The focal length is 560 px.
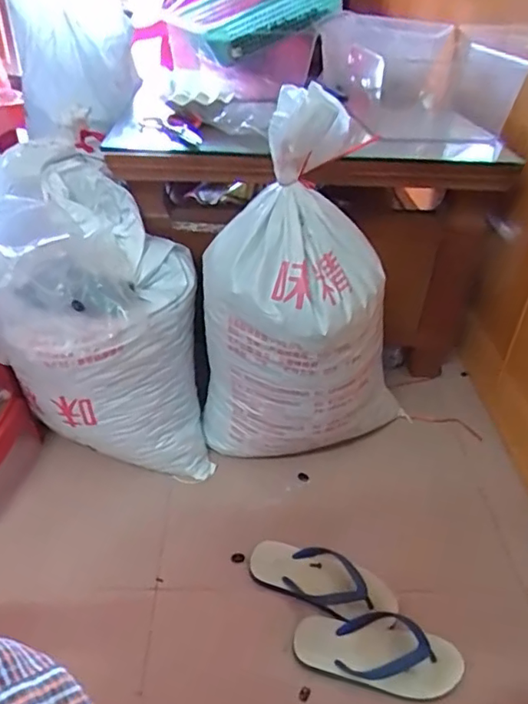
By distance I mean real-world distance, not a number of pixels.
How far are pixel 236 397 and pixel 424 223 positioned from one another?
0.49 meters

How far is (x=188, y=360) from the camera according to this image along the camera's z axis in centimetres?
101.8

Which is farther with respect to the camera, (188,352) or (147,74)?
(147,74)

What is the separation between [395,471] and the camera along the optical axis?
1087 mm

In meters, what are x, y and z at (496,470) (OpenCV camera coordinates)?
(0.437, 0.222, 1.048)

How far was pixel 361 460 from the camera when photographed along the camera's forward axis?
1.11 meters

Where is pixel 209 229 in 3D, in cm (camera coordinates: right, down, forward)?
(-9.8, -22.1, 100.8)

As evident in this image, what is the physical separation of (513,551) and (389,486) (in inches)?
9.18

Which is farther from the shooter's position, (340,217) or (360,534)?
(360,534)

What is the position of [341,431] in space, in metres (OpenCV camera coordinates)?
(0.142, 0.144, 1.017)

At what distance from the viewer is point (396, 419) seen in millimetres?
1176

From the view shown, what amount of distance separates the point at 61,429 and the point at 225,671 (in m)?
0.49

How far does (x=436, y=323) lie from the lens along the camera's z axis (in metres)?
1.20

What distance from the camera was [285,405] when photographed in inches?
37.35

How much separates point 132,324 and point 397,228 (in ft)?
1.74

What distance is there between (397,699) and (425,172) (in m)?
0.80

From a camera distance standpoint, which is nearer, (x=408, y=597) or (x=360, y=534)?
(x=408, y=597)

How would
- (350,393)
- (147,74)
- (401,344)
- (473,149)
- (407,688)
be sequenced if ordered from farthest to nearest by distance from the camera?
(147,74) → (401,344) → (473,149) → (350,393) → (407,688)

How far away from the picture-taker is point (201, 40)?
1180 mm

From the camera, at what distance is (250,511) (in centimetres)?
104.7

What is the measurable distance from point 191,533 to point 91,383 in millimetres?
360

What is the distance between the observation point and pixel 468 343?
1245 mm

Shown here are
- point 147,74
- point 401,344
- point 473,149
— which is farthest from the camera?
point 147,74
